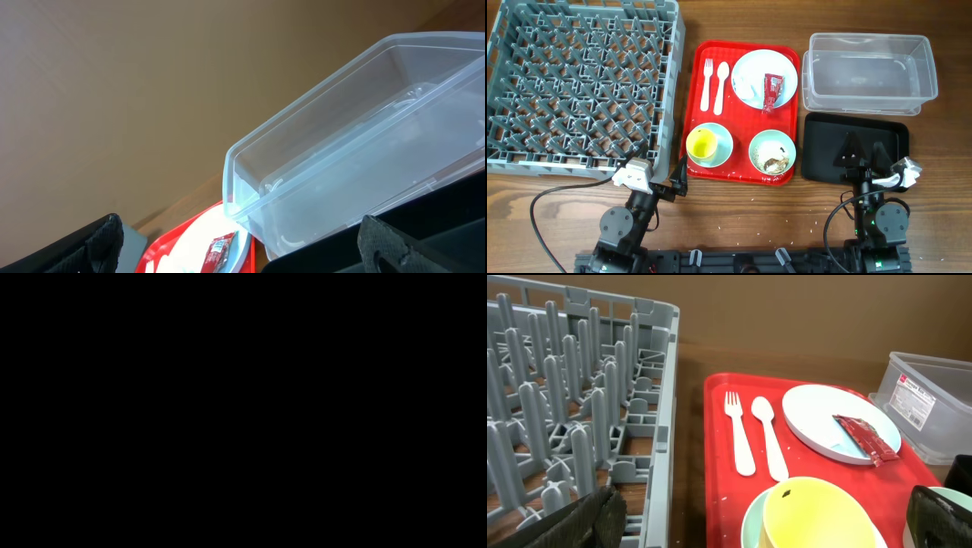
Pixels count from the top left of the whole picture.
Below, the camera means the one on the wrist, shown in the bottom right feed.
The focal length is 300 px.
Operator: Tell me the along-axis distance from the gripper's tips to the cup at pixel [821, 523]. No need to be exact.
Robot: 8 cm
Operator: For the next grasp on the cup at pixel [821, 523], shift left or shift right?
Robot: right
